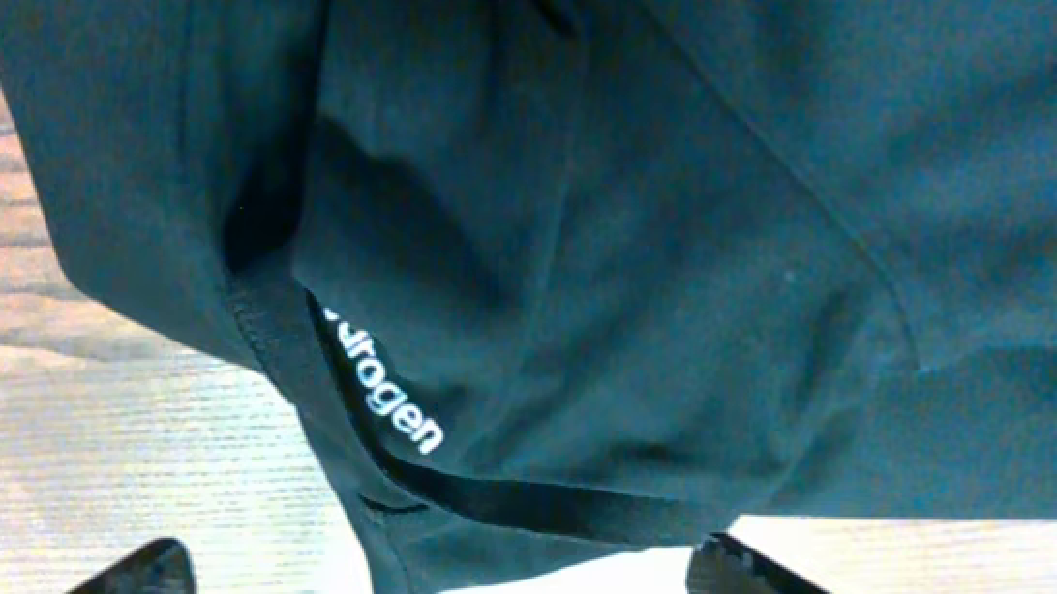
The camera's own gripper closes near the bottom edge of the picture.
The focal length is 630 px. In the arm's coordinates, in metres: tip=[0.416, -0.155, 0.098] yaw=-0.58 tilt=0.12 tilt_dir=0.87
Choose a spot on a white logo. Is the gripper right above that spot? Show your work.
White logo: pixel (388, 403)
Going straight down, the gripper lands at: (436, 397)
Offset right in the picture ≈ -0.012 m
Offset up in the picture ≈ 0.000 m
Picture right, in the arm's axes = (cos(yaw), sin(yaw)) = (cos(-0.58), sin(-0.58)) = (0.836, -0.548)
Picture up, in the arm's axes = (-sin(yaw), cos(yaw)) = (0.548, 0.836)
Move = offset right × picture right + offset up × picture up = -0.012 × (0.836, -0.548) + 0.000 × (0.548, 0.836) = (-0.010, 0.007) m
Target = tip + move = (0.416, -0.155) + (-0.010, 0.007) = (0.406, -0.148) m
Length of the move = √((-0.010)² + 0.007²) = 0.012 m
Lined up (within 0.02 m)? 0.012 < 0.02, so yes
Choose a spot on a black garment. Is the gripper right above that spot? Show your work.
Black garment: pixel (581, 233)
Going straight down, the gripper lands at: (436, 397)
Offset right in the picture ≈ 0.036 m
Offset up in the picture ≈ 0.039 m
Picture right, in the arm's axes = (cos(yaw), sin(yaw)) = (cos(-0.58), sin(-0.58)) = (0.836, -0.548)
Picture up, in the arm's axes = (-sin(yaw), cos(yaw)) = (0.548, 0.836)
Move = offset right × picture right + offset up × picture up = 0.036 × (0.836, -0.548) + 0.039 × (0.548, 0.836) = (0.051, 0.013) m
Target = tip + move = (0.416, -0.155) + (0.051, 0.013) = (0.467, -0.142) m
Length of the move = √(0.051² + 0.013²) = 0.053 m
Lined up (within 0.02 m)? 0.053 ≥ 0.02, so no
